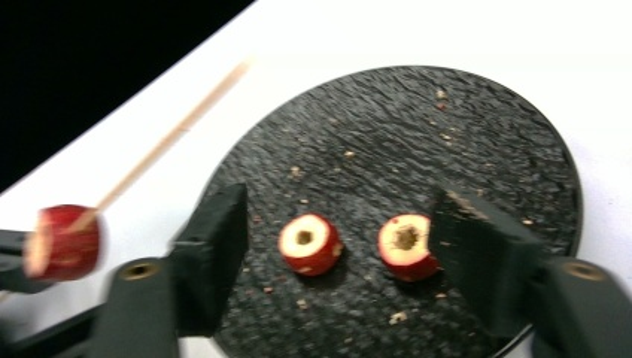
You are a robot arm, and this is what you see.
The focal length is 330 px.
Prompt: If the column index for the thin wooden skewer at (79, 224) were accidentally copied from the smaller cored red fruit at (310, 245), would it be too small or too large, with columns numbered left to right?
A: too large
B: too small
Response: A

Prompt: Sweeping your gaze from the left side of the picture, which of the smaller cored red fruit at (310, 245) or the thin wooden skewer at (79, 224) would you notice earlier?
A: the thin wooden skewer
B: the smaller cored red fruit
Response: A

